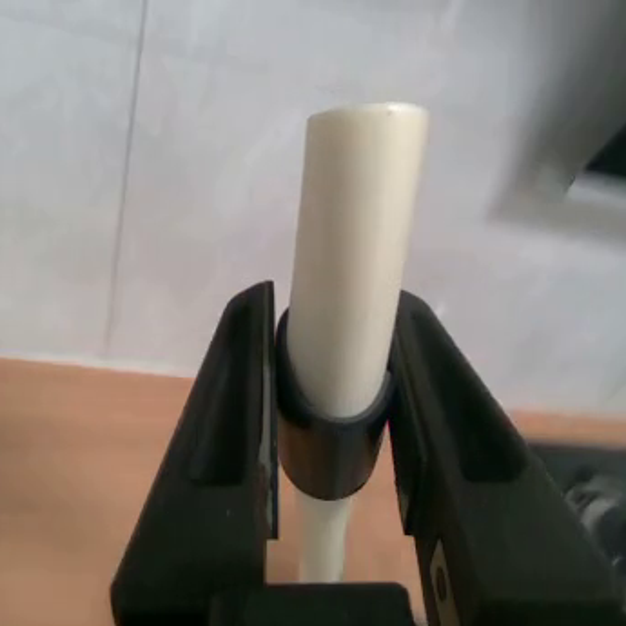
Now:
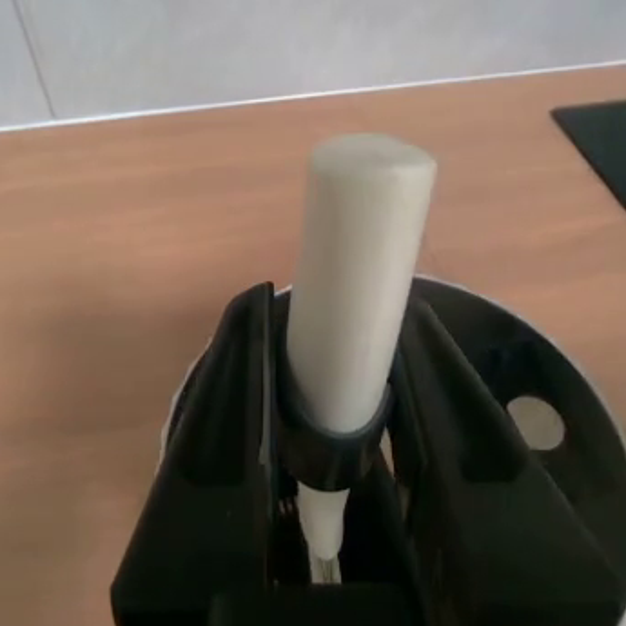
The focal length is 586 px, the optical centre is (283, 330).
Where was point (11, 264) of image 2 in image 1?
[59, 482]
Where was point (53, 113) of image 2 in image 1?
[106, 350]
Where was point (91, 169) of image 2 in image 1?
[129, 413]
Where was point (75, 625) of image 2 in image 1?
out of view
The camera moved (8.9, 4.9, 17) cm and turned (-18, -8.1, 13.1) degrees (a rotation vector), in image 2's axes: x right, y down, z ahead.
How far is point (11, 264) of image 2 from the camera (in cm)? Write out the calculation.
Same point in image 1: (59, 482)
Lens distortion: small
With the camera's turn undone = (59, 482) rotated by (18, 8.1, -13.1) degrees = (173, 328)
Shift in x = 173 - 11 = 162 px
Pixels from centre = 173 - 283 = -110 px
Depth = (focal length * move right - pixels from centre * move ahead) / shift = (586 * 8.9 - (-110) * 17) / 162 = (5215.4 - (-1870)) / 162 = 7085.4 / 162 = 43.7 cm
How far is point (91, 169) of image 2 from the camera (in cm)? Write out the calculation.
Same point in image 1: (129, 413)
Lens distortion: small
With the camera's turn undone = (129, 413) rotated by (18, 8.1, -13.1) degrees = (216, 252)
Shift in x = 216 - 91 = 125 px
Pixels from centre = 216 - 283 = -67 px
Depth = (focal length * move right - pixels from centre * move ahead) / shift = (586 * 8.9 - (-67) * 17) / 125 = (5215.4 - (-1139)) / 125 = 6354.4 / 125 = 50.8 cm
